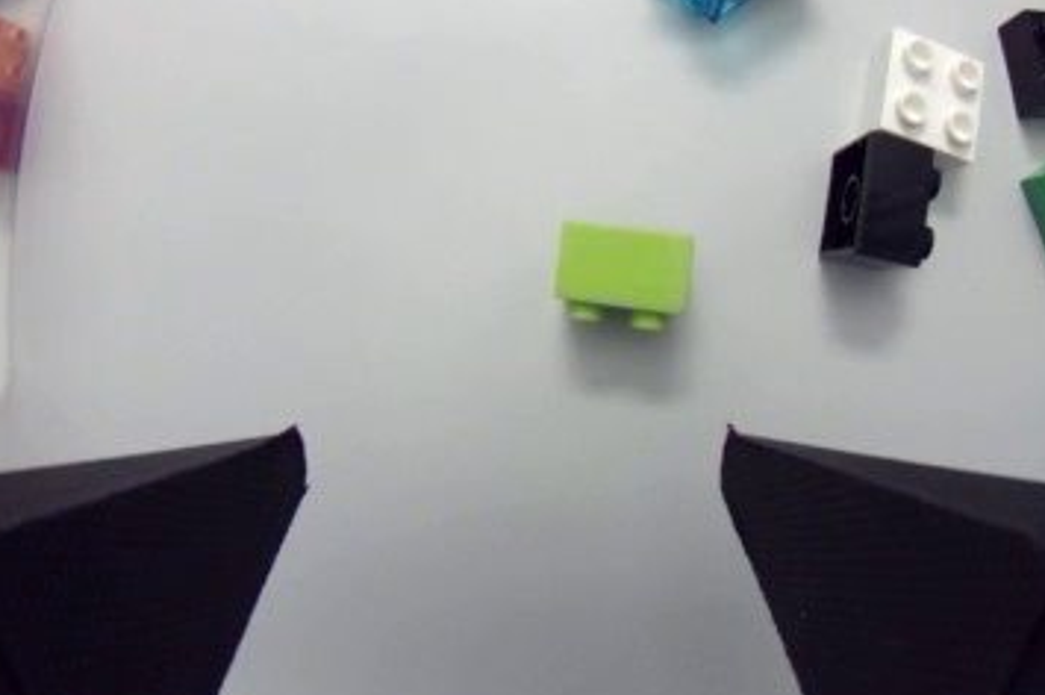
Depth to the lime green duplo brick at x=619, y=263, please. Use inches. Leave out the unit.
6.1
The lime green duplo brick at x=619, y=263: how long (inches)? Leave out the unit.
1.2
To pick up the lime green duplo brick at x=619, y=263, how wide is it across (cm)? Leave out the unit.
1.9
